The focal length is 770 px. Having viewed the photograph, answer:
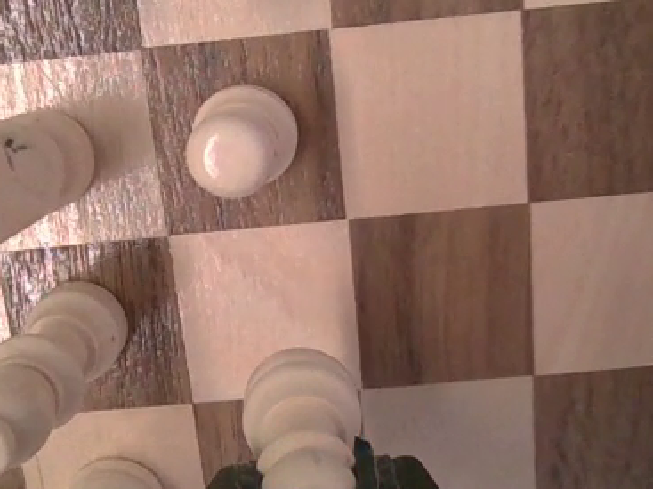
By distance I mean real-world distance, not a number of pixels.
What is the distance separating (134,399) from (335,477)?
61mm

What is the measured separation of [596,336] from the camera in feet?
0.43

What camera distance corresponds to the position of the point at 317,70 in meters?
0.12

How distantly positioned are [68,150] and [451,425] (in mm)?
80

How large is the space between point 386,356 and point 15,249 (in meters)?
0.07

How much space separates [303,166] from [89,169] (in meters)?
0.03

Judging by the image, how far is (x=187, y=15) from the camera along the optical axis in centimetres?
11.8

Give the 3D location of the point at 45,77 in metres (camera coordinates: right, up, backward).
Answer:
(-0.045, 0.027, -0.121)

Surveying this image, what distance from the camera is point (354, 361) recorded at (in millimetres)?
133

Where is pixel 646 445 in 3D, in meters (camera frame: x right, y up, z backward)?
(0.057, -0.036, -0.137)

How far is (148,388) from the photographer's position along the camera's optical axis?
0.13m

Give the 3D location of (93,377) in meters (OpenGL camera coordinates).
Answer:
(-0.038, -0.022, -0.124)

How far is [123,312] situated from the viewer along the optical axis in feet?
0.43

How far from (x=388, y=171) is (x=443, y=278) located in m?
0.02

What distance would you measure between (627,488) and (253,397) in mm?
76

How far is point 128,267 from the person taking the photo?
0.422 ft

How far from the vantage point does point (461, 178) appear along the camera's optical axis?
12.5cm

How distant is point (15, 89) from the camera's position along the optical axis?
121 millimetres
